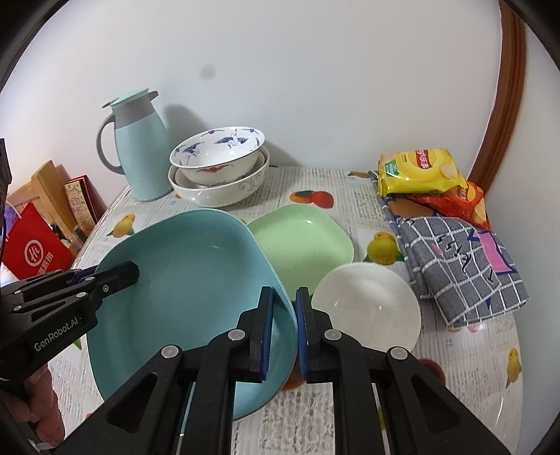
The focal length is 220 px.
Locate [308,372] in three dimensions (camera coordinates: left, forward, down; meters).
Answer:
(-0.008, 0.063, 0.045)

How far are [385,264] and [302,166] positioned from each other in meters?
0.296

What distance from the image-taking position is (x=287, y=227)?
34.3 cm

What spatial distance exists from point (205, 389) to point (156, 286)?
0.124m

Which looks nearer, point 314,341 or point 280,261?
point 314,341

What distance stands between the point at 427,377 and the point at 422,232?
293 millimetres

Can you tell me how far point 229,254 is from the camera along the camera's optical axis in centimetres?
15.1

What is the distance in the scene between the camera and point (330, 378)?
63 millimetres

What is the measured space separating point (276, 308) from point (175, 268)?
0.089 m

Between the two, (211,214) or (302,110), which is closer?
(211,214)

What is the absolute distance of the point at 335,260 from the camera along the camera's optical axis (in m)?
0.305

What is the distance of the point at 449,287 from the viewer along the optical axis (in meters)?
0.211

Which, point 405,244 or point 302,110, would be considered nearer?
point 405,244

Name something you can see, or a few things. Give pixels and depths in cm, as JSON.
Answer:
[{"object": "checked cloth", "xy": [461, 266], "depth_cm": 25.8}, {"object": "green plate", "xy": [304, 242], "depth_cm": 32.7}, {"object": "large blue plate", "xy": [189, 291], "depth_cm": 14.5}, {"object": "light blue thermos jug", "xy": [140, 146], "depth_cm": 32.2}, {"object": "white plate", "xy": [368, 307], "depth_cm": 24.2}]

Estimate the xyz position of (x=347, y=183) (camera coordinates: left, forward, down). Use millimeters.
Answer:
(-133, 437, -118)

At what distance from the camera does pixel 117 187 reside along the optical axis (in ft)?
1.788

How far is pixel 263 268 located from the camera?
129 mm

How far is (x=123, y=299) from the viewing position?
5.21 inches
